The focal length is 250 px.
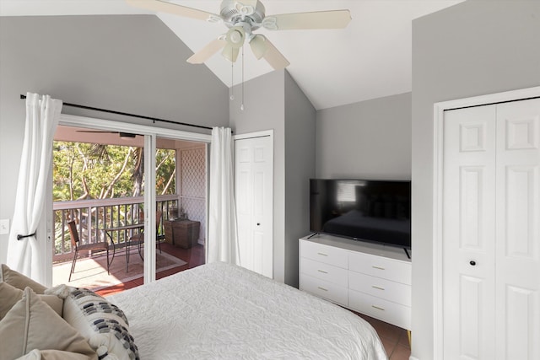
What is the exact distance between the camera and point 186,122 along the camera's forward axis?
10.6 feet

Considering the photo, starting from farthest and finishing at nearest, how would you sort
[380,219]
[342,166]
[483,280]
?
[342,166] → [380,219] → [483,280]

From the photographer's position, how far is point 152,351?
121cm

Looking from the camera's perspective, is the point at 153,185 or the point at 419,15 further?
the point at 153,185

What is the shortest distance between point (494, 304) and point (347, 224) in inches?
55.5

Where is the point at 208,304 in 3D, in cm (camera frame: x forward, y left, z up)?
(164, 40, -82)

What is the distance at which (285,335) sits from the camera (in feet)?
4.40

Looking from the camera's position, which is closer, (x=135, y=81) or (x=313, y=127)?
(x=135, y=81)

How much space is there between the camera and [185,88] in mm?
3211

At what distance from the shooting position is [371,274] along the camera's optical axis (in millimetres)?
2576

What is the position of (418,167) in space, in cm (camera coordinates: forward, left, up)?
(211, -125, 11)

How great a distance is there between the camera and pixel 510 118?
5.70 feet

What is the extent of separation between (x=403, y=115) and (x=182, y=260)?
3336mm

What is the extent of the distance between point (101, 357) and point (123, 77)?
262 centimetres

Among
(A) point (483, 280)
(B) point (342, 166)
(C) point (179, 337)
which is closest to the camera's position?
(C) point (179, 337)

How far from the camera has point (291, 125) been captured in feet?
10.3

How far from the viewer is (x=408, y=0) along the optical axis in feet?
6.58

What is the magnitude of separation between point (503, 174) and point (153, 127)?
128 inches

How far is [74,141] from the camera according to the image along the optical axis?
2.49 m

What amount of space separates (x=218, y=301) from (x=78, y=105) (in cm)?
219

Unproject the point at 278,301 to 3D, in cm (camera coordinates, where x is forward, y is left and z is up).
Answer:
(168, -5, -82)

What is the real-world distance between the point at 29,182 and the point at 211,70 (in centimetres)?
240

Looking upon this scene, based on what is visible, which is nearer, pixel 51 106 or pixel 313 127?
pixel 51 106
